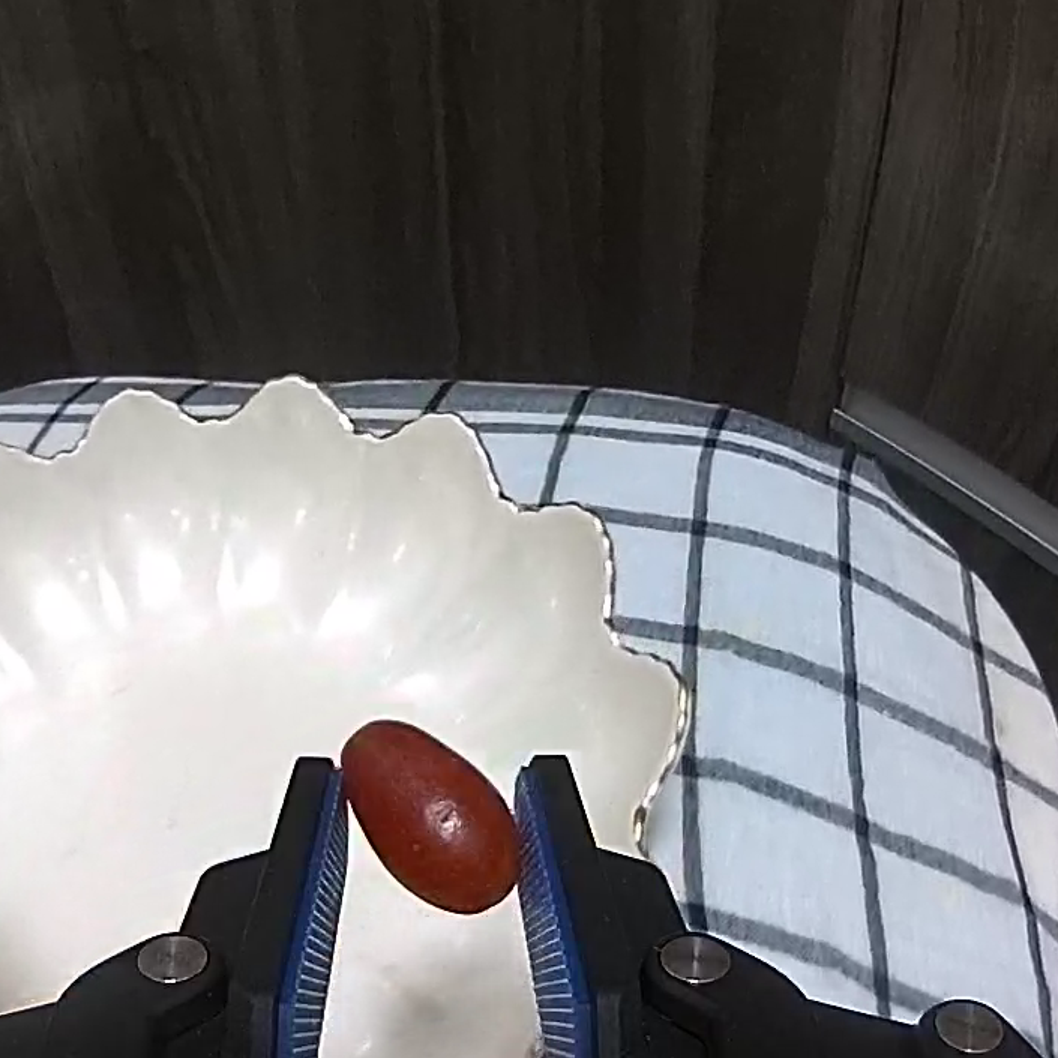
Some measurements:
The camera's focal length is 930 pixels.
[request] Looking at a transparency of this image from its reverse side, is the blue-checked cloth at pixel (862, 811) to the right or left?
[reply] Left
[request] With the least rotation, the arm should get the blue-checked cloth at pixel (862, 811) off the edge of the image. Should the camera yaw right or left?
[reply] Left
